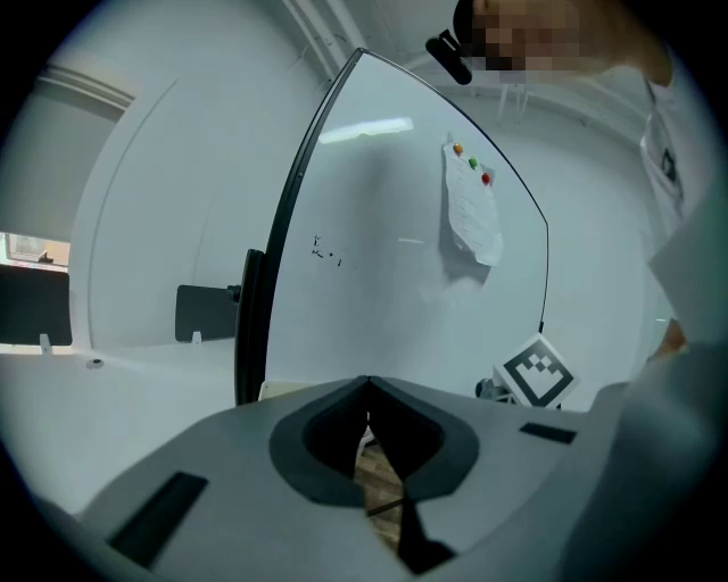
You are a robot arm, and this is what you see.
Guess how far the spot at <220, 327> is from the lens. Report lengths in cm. 65.7cm
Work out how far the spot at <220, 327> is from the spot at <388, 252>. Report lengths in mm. 850mm
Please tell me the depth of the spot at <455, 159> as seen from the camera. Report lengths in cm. 31.3cm
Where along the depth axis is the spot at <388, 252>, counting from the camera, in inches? 10.4in
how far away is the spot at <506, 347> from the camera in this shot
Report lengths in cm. 48.1cm
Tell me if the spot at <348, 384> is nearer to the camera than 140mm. yes
